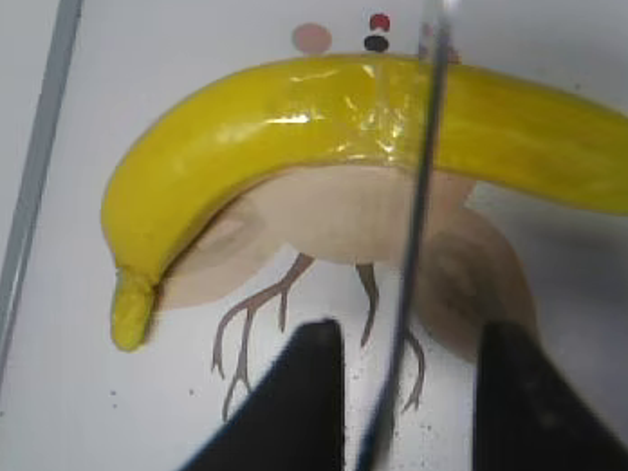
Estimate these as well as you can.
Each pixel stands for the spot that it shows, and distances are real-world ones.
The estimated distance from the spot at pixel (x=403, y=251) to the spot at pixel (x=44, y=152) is 12.4 cm.
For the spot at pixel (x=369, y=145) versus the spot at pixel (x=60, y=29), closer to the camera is the spot at pixel (x=369, y=145).
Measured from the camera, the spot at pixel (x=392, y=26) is 27.9 cm away.
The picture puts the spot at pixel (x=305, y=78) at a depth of 26.6 cm.
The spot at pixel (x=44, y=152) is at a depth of 30.3 cm.
